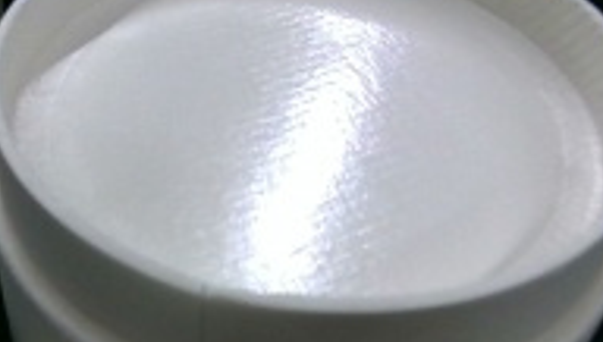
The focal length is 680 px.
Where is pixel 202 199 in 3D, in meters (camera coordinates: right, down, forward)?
(-0.011, 0.003, 0.072)

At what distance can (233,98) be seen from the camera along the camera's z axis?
8.2 centimetres

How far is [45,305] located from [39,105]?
0.03 m

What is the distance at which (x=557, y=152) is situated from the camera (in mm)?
81

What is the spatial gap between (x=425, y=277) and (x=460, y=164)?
1.6 cm

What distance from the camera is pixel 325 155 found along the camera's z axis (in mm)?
78

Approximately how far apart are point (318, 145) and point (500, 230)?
2.1 centimetres

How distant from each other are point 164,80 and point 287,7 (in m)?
0.02

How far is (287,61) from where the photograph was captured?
0.286ft

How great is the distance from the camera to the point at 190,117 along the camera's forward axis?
0.260ft

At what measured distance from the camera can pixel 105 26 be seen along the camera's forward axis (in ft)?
0.29

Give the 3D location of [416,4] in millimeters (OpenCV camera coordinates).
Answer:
(15, -23, 97)

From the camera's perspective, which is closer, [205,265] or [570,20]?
[205,265]

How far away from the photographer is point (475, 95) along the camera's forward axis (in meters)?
0.09

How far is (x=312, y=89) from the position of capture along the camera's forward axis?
0.08m

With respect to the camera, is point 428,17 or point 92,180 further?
point 428,17

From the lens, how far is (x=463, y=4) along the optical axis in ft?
0.32

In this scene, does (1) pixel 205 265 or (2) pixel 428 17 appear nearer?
(1) pixel 205 265

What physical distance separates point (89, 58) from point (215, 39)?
1.6 centimetres

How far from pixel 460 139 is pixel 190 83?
32 millimetres

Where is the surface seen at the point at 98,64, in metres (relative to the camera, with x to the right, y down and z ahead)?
(-0.026, -0.014, 0.084)
